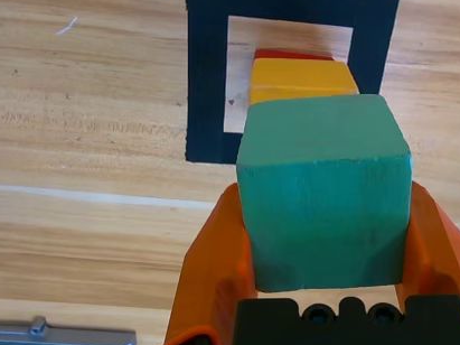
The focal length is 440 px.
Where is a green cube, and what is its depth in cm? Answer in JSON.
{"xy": [324, 165], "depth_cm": 10.3}
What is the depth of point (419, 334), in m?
0.074
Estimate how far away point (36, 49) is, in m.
0.221
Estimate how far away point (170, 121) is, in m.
0.242
